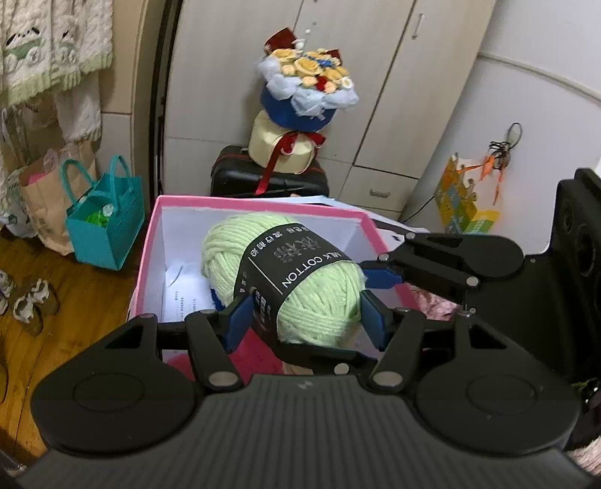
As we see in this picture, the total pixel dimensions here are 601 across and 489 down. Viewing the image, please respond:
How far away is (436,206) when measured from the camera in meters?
1.063

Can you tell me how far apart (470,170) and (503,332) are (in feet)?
2.661

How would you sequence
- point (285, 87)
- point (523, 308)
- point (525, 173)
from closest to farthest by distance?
point (523, 308) → point (285, 87) → point (525, 173)

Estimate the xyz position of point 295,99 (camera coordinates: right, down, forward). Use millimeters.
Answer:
(-17, -300, 584)

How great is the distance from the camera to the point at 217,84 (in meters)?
0.760

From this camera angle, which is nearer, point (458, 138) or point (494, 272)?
point (494, 272)

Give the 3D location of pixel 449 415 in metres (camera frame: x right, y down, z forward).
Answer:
(0.030, 0.038, 0.043)

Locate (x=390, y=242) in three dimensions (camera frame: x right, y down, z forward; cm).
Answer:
(15.1, 1.8, 47.1)

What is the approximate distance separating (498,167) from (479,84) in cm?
40.3

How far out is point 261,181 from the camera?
76.3cm

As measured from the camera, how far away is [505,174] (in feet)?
2.358

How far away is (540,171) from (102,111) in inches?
59.14

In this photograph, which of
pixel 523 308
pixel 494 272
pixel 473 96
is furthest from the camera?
pixel 473 96

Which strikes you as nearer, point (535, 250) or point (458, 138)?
point (535, 250)

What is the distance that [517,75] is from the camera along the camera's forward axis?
64.2 cm

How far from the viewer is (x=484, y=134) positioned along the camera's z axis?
82.0cm

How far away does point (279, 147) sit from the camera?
719mm

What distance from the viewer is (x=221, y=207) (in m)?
0.240

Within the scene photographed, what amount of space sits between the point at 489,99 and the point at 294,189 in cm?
80.8

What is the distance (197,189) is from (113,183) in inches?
13.81

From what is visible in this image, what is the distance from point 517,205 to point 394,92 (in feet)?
1.858

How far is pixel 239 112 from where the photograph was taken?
83.7 cm
